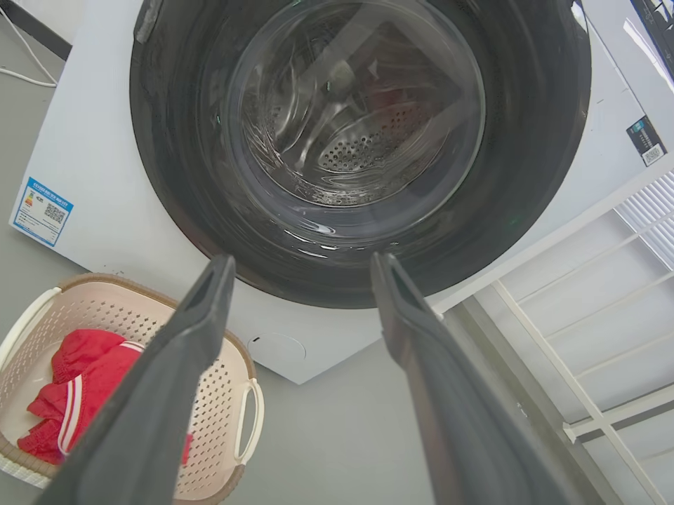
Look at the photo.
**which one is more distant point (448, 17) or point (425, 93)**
point (425, 93)

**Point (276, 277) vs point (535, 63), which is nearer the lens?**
point (535, 63)

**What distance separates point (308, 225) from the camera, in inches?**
19.8

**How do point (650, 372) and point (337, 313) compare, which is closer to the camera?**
point (337, 313)

